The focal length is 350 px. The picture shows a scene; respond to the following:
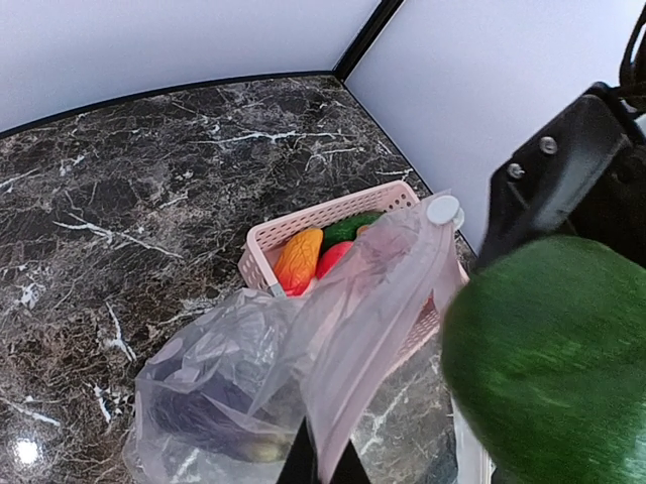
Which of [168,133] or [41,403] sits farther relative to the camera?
[168,133]

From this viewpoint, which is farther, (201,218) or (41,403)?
(201,218)

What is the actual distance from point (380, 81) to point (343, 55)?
4.35 inches

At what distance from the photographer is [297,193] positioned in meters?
0.528

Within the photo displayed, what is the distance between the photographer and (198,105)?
520 mm

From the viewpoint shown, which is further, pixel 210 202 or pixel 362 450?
pixel 210 202

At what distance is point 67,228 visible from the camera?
0.340m

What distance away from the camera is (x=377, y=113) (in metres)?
0.804

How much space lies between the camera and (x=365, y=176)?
24.48 inches

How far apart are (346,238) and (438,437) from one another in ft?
1.074

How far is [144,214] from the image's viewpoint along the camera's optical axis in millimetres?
397

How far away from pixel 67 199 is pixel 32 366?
0.675 ft

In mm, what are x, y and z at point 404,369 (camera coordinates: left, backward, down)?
(-129, -467, 182)

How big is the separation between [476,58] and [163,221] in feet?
2.119

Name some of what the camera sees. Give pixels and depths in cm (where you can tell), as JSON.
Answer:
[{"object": "film", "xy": [303, 343]}, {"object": "dark green cucumber", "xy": [347, 227], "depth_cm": 48.9}]

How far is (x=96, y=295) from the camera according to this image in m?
0.327

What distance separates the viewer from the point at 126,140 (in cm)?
42.9

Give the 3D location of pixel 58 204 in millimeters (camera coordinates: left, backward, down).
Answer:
(316, -345, -49)
